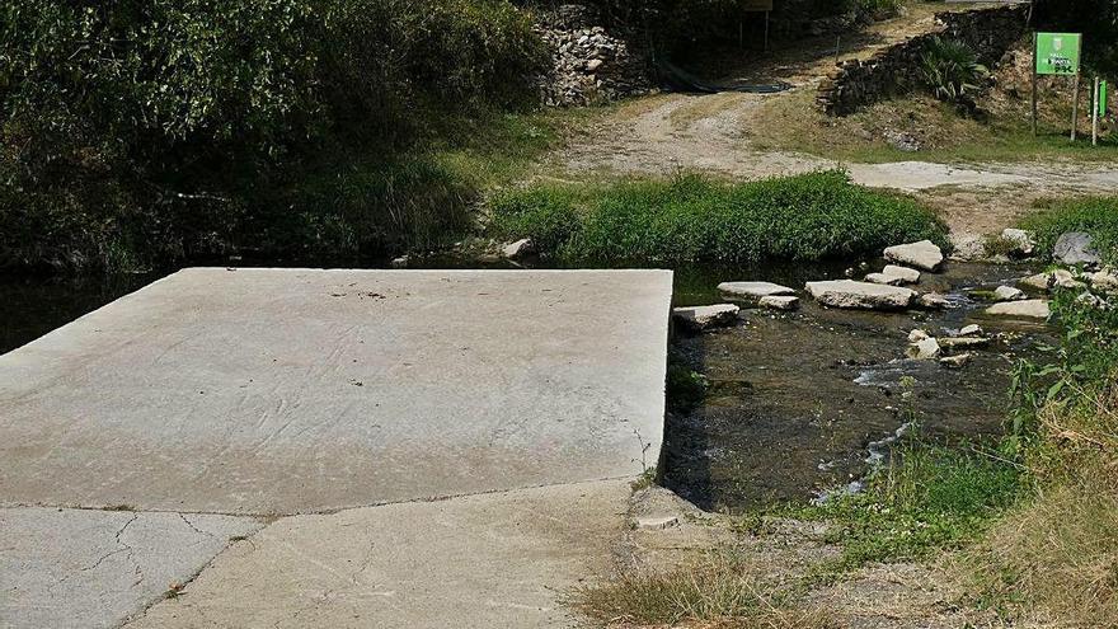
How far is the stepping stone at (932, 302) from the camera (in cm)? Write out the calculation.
Edge pixels: (915, 301), (953, 305)
True span ≈ 35.8 cm
Span in the image = √((953 - 915)² + (305 - 301)²) = 38 px
Focal length ≈ 1390 px
Depth = focal length · true span / span in the image = 1390 · 35.8 / 38 = 1309.5 cm
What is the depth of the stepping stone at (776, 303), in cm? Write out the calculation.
Edge pixels: (757, 302), (799, 303)
True span ≈ 39.6 cm
Span in the image = √((799 - 757)² + (303 - 302)²) = 42 px
Depth = focal length · true span / span in the image = 1390 · 39.6 / 42 = 1310.6 cm
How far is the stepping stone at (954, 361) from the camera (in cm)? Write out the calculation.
Edge pixels: (938, 362), (973, 356)
True span ≈ 28.2 cm
Span in the image = √((973 - 938)² + (362 - 356)²) = 36 px
Depth = focal length · true span / span in the image = 1390 · 28.2 / 36 = 1088.8 cm
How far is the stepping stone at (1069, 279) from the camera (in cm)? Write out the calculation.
Edge pixels: (1052, 282), (1085, 284)
True span ≈ 33.3 cm
Span in the image = √((1085 - 1052)² + (284 - 282)²) = 33 px
Depth = focal length · true span / span in the image = 1390 · 33.3 / 33 = 1402.6 cm
